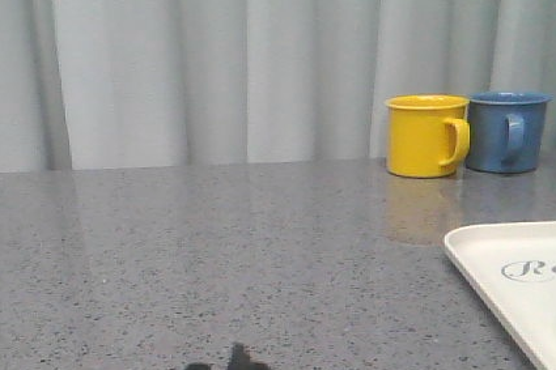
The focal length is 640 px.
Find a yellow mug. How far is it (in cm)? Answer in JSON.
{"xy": [428, 127], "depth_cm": 59.1}
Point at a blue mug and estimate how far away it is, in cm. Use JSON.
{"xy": [506, 120], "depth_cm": 58.7}
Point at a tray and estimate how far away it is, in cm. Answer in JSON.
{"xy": [521, 266], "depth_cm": 39.8}
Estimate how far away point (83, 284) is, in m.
0.42
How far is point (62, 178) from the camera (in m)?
0.70
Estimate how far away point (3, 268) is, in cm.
45.0
